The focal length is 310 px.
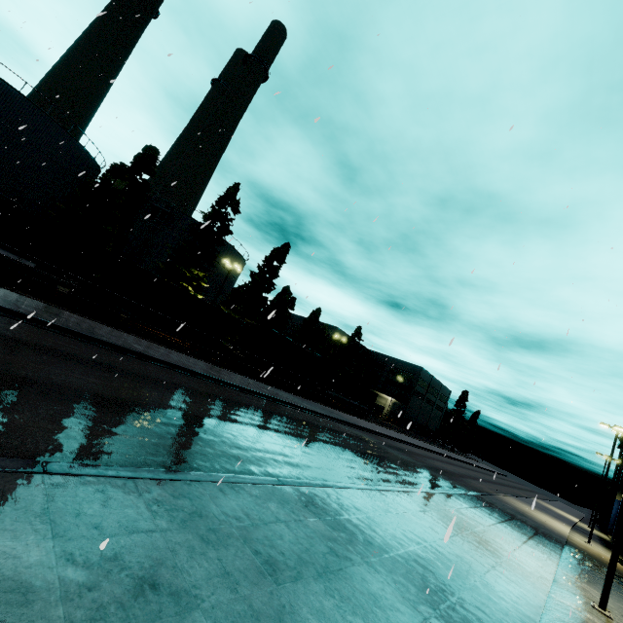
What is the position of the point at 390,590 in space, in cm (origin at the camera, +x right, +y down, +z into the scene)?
(138, 486, 543)

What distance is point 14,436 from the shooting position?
5.23m

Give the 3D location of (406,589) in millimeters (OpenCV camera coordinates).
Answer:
(1734, 5078, 5691)

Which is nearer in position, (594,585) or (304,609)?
(304,609)

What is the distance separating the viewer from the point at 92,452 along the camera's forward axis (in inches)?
230

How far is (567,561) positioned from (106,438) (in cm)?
2142

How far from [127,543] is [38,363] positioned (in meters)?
7.68

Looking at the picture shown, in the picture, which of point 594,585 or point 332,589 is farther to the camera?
point 594,585

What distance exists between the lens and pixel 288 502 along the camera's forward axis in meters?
6.94

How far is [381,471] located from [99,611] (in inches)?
610

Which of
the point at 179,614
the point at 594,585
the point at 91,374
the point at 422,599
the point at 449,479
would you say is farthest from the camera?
the point at 449,479

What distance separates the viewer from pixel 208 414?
11.9 m

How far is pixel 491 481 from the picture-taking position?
146 feet

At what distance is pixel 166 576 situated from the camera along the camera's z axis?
11.8ft

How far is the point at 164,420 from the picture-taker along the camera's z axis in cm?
913

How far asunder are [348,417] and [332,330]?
132 feet

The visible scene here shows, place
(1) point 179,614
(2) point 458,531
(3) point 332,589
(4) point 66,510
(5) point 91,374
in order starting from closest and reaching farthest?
(1) point 179,614, (4) point 66,510, (3) point 332,589, (5) point 91,374, (2) point 458,531

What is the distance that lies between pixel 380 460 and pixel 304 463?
9791 mm

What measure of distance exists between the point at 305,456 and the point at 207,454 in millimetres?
5266

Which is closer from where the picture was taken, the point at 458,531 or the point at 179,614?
the point at 179,614

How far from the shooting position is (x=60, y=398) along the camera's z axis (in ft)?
24.3

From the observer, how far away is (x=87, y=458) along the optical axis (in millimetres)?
5590

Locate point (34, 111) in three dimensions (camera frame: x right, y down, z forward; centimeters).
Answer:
(-2467, -1782, 2775)
